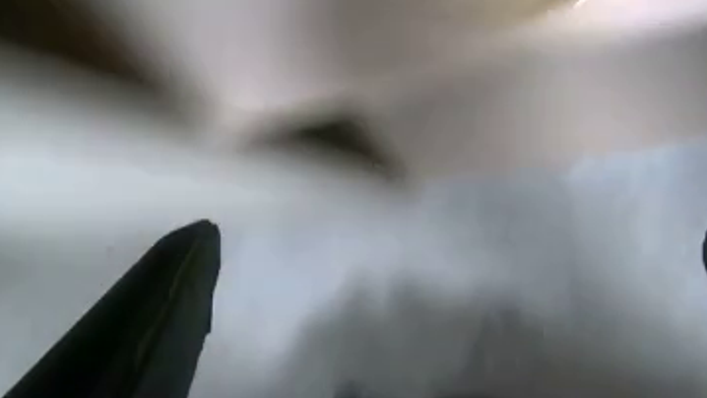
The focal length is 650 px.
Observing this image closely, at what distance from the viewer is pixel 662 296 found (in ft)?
2.232

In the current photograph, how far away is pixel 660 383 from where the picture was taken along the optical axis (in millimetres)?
678

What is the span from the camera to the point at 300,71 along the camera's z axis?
35.5 cm

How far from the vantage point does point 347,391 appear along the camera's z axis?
0.844m

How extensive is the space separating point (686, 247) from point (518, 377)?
0.245 m

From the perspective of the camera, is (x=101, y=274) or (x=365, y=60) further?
(x=101, y=274)

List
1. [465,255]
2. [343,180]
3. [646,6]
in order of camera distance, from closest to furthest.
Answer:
[646,6] → [343,180] → [465,255]

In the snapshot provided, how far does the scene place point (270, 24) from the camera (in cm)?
35.7

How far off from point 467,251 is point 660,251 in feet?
0.727

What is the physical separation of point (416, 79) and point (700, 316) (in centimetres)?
51.8

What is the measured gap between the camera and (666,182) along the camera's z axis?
679 millimetres

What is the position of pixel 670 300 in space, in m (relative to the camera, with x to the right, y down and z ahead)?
(0.352, 0.112, 0.677)

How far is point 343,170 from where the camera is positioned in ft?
1.798

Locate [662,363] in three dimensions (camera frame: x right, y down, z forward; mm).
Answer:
(347, 184, 678)

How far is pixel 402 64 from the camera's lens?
12.94 inches

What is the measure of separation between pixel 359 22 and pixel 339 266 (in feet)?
1.776

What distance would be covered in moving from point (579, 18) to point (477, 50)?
4.9cm

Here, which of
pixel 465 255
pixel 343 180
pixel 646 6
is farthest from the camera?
pixel 465 255

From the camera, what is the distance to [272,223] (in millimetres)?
886

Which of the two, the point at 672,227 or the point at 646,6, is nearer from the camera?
the point at 646,6

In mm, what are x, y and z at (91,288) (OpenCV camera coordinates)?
(-334, 117, 857)

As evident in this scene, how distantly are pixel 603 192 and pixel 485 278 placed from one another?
172 mm

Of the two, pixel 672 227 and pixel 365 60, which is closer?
pixel 365 60
